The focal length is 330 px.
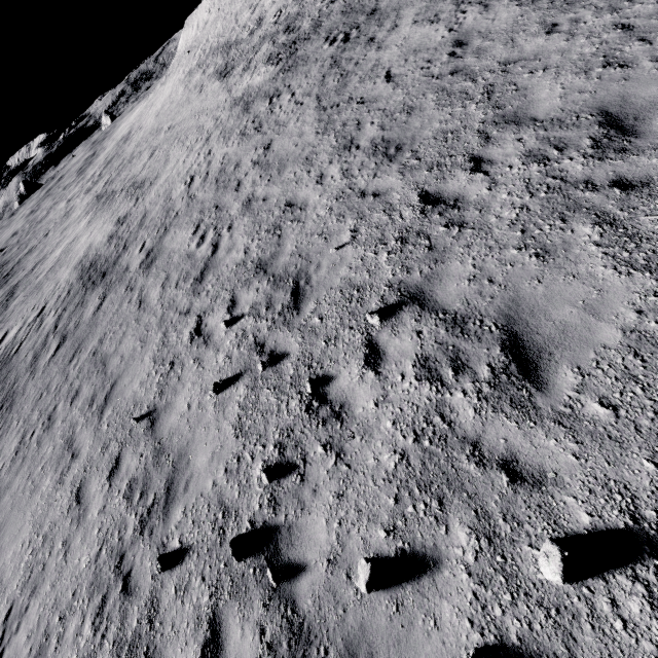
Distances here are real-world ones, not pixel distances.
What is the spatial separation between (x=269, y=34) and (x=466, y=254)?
1071 inches

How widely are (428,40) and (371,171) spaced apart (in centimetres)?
571

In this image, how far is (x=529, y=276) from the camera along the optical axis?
14.5 ft

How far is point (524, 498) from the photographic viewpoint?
3240mm

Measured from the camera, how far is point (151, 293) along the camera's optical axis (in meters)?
10.5

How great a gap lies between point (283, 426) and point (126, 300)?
9.09 metres

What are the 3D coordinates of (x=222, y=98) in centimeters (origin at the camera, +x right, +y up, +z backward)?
(-671, 1456, -2075)

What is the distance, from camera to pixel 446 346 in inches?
176

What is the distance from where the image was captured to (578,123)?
536 cm

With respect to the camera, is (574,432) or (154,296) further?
(154,296)

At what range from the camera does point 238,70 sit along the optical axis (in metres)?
22.6

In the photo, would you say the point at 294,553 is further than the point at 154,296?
No

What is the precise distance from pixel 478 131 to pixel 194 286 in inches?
305

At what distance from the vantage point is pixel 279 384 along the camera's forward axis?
567 cm

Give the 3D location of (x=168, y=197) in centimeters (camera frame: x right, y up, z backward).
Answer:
(-756, 616, -1546)

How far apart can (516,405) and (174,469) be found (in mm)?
5551

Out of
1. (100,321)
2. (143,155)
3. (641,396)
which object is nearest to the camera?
(641,396)

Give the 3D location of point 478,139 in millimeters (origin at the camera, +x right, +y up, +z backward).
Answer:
(2906, 3685, -6391)

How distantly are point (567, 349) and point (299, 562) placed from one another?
4.01m

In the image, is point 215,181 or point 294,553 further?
point 215,181

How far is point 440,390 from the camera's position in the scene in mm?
4211

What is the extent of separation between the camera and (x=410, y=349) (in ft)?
15.5

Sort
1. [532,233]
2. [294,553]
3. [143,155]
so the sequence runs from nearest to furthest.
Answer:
[294,553], [532,233], [143,155]
